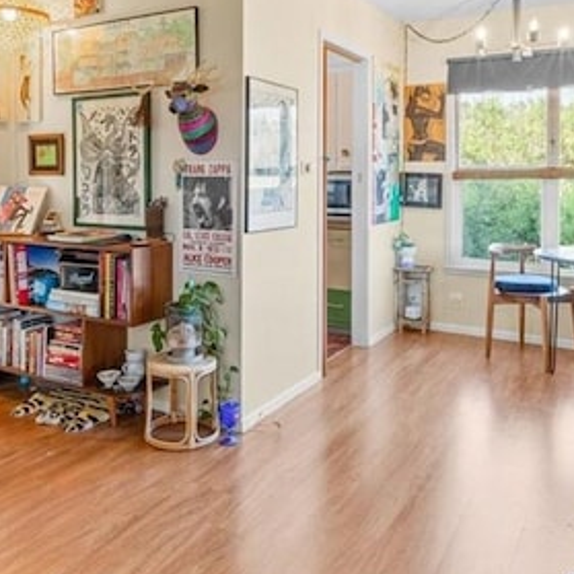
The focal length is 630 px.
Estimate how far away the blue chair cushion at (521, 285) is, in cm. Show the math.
Endpoints: (493, 283), (555, 286)
Real size ≈ 41.0 cm
Size in pixels = √((555 − 493)² + (286 − 283)²) = 62 px
Depth = focal length × real size / size in pixels = 630 × 41.0 / 62 = 416.6 cm
